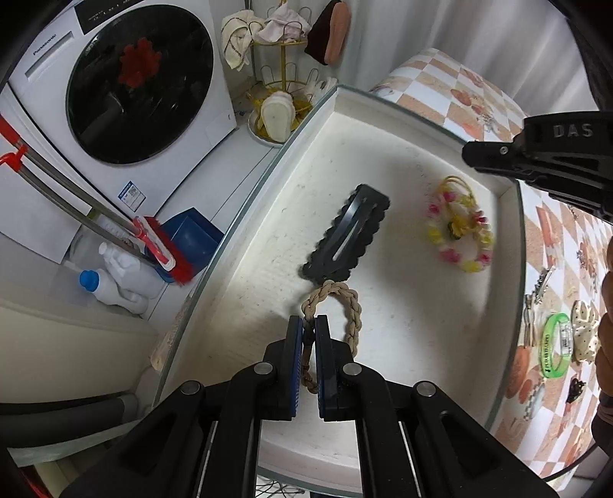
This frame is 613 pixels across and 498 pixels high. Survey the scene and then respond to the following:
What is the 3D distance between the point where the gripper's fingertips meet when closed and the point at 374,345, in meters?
0.050

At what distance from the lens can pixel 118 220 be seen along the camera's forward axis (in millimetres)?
429

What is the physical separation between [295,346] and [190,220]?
82.3 cm

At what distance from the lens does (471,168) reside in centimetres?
18.9

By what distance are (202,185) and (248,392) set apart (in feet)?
3.075

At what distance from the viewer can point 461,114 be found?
0.241 metres

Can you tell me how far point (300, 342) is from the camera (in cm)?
10.4

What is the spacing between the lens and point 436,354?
0.144m

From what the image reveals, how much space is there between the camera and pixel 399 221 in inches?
6.77

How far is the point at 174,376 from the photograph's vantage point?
4.54 inches

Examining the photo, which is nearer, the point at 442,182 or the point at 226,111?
the point at 442,182

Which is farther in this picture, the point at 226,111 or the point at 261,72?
the point at 261,72

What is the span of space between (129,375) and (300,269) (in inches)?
32.37

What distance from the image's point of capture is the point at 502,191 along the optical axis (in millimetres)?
186

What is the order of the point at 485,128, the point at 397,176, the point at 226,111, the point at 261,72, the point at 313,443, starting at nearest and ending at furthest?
the point at 313,443
the point at 397,176
the point at 485,128
the point at 226,111
the point at 261,72

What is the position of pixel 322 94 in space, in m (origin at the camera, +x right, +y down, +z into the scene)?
(0.052, -0.645, 0.744)

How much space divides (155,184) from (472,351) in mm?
918

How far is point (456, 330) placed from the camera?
0.150 metres

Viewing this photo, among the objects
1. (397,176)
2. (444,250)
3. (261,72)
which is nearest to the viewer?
(444,250)

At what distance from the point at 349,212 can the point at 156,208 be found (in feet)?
2.790

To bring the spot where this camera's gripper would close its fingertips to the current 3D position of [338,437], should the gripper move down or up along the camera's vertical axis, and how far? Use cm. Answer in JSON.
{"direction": "down", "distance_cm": 8.4}

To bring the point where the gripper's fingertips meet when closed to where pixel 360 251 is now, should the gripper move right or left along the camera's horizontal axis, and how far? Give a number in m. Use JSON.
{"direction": "right", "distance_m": 0.035}

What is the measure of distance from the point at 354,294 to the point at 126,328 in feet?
2.267

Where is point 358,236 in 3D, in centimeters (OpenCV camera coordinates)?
(3.4, -1.7, 16.1)

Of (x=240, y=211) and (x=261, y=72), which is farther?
(x=261, y=72)

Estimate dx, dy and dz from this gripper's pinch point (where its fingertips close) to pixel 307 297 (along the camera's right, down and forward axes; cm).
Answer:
(-0.1, -1.2, 2.3)

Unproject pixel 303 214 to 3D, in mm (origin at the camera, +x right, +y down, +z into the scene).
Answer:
(-4, -35, 172)
